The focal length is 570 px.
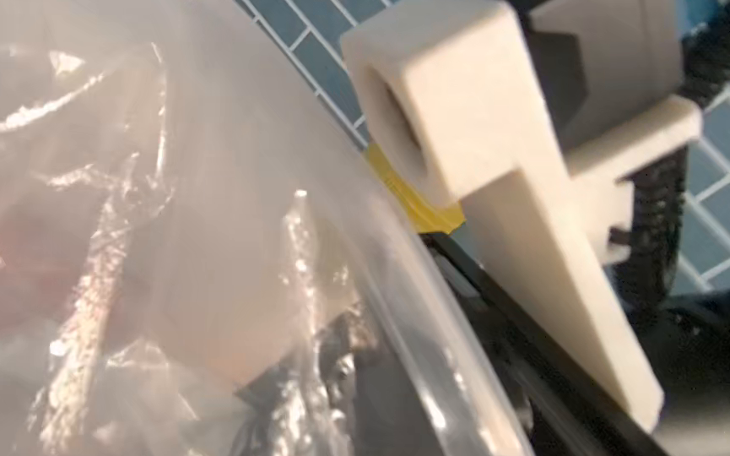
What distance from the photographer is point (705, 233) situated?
66.4 cm

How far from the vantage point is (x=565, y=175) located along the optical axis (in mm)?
111

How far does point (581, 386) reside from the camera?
0.138m

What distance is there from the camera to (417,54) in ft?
0.310

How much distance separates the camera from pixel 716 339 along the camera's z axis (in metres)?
0.169

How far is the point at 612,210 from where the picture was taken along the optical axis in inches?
5.40
